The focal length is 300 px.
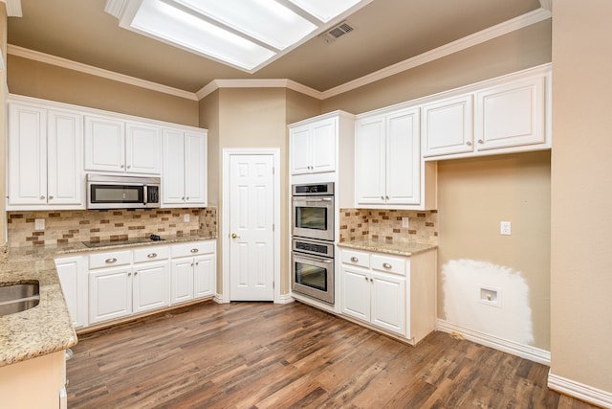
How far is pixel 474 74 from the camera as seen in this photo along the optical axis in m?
2.93

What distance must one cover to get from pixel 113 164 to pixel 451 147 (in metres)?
3.66

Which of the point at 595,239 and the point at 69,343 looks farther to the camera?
the point at 595,239

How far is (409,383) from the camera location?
2264 millimetres

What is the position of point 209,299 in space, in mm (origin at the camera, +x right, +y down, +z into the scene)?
(-1321, 1301, 4059)

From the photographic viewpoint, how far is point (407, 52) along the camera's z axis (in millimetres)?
3207

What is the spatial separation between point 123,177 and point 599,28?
14.6 feet

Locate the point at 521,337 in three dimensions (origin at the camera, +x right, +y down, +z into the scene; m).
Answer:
(1.93, 1.19, 2.64)

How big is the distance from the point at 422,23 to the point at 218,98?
2601 millimetres

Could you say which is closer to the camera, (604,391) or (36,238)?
(604,391)

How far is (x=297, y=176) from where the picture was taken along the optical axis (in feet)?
12.8

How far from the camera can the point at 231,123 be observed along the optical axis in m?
3.98

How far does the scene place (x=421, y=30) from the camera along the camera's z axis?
2.80 m

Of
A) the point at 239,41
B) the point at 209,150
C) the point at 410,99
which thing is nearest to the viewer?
the point at 239,41

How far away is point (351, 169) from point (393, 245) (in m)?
1.03

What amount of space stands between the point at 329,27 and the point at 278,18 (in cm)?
47

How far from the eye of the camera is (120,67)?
3543 millimetres

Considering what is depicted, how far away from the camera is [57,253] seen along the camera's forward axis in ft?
9.29

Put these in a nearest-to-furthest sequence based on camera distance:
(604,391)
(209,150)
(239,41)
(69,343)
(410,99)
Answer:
(69,343)
(604,391)
(239,41)
(410,99)
(209,150)

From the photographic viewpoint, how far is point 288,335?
9.91 feet

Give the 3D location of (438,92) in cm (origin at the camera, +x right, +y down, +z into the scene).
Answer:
(142, -120, 317)

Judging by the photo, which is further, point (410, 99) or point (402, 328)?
point (410, 99)

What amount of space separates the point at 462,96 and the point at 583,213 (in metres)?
1.34
